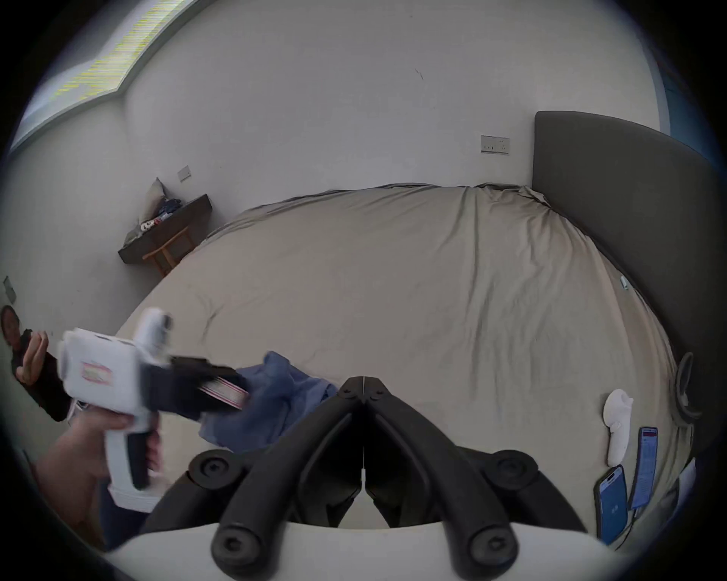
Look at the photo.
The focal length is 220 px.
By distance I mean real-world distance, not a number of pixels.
Between the spot at pixel (347,361) and the spot at pixel (312,325), how far is it? -> 11.9 cm
For this image, determine the depth of the spot at pixel (200,351). -> 41.5 cm
how far away is the spot at pixel (509,415) from the spot at pixel (340,250) -> 59.4 cm
Please report the distance between the lens and the spot at pixel (340,250). -> 65.4 cm
From the camera, how far is the spot at pixel (334,194)? -> 117.8 cm
Length of the straight line joining the spot at pixel (417,343) and the spot at pixel (200,351)? -> 49.7 cm
i need the depth for the spot at pixel (312,325) -> 43.5 cm
